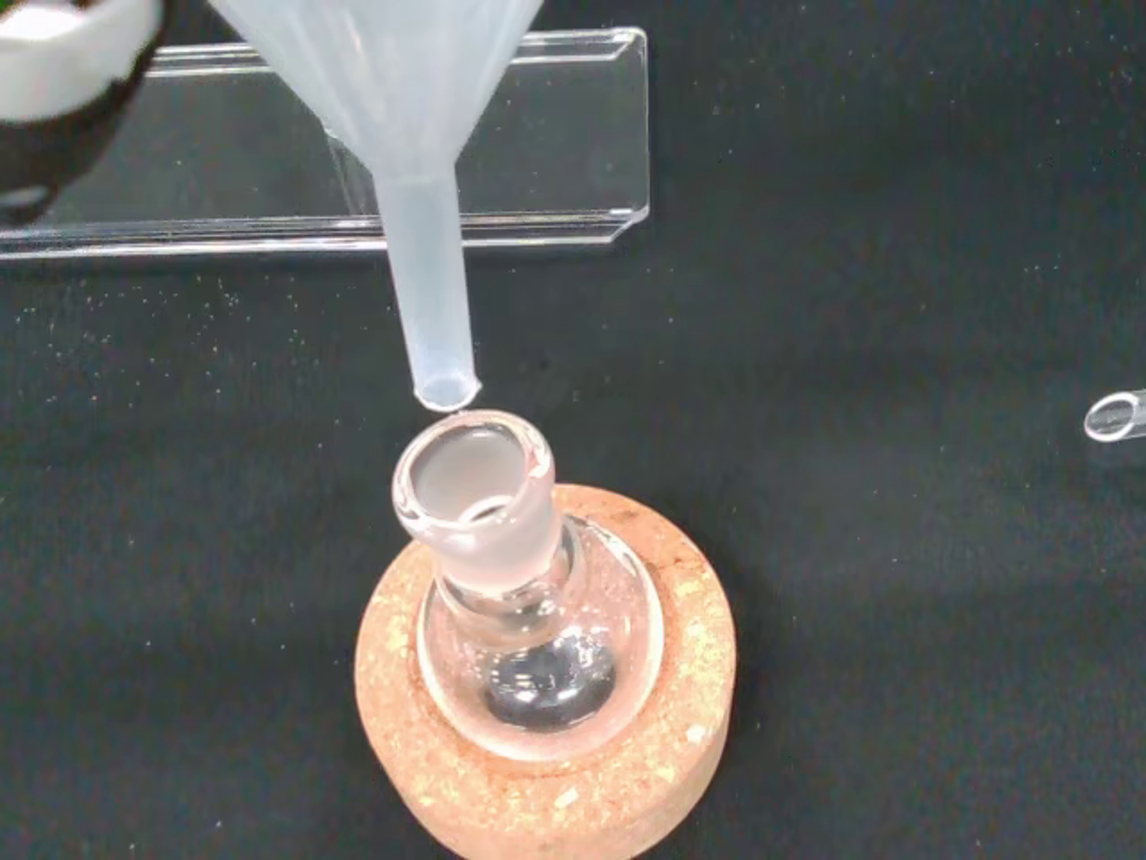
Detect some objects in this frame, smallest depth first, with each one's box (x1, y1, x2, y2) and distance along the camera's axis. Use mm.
- clear glass tube: [392, 410, 664, 761]; 200 mm
- clear plastic tray: [0, 29, 650, 260]; 367 mm

